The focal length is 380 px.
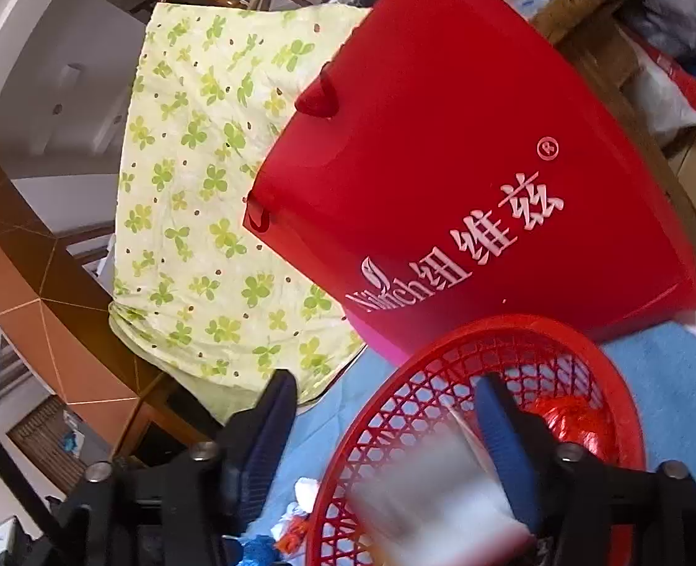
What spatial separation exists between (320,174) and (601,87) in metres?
0.403

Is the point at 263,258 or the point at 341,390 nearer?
the point at 341,390

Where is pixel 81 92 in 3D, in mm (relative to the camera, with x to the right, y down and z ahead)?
(-2173, -1479, 2201)

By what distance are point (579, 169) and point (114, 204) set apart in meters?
4.464

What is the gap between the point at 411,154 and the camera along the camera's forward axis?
226mm

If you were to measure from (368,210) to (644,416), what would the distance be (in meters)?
0.260

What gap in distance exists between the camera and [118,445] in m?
1.247

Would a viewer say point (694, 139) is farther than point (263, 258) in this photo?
No

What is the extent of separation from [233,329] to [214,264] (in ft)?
0.757

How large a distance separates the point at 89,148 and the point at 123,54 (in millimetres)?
960

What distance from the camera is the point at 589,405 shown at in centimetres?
18.0

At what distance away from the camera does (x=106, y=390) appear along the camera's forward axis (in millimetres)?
1213

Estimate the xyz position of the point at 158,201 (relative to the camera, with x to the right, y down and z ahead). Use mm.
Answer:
(-693, -289, 1245)

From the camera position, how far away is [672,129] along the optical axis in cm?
41.6

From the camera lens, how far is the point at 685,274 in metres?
0.203

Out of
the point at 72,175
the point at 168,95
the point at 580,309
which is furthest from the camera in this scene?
the point at 72,175

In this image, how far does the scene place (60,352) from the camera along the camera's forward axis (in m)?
1.192

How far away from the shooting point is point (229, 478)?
7.3cm

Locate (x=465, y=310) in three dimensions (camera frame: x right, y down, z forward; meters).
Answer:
(0.098, 0.024, 0.306)

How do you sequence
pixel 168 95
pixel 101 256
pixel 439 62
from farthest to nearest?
1. pixel 101 256
2. pixel 168 95
3. pixel 439 62

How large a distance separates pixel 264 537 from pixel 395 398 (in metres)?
0.483

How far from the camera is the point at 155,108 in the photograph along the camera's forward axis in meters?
1.172
